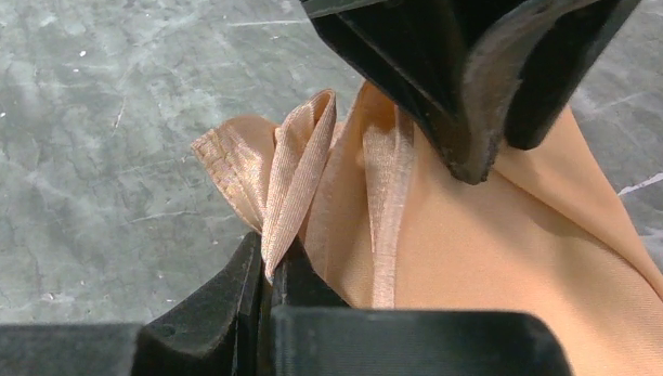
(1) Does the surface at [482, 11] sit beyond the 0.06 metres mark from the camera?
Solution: yes
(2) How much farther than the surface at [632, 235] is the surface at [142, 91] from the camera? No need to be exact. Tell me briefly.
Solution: The depth of the surface at [142, 91] exceeds that of the surface at [632, 235] by 0.04 metres.
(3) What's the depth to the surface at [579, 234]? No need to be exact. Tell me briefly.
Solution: The camera is separated from the surface at [579, 234] by 0.16 metres.
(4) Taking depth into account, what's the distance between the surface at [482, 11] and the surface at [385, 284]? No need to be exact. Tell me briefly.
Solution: Straight-line distance, the surface at [482, 11] to the surface at [385, 284]: 0.08 metres.
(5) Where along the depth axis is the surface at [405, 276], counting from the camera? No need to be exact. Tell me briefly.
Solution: The distance from the camera to the surface at [405, 276] is 0.15 metres.
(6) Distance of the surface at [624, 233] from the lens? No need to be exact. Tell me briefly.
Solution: Along the camera's viewing axis, the surface at [624, 233] is 0.16 metres out.
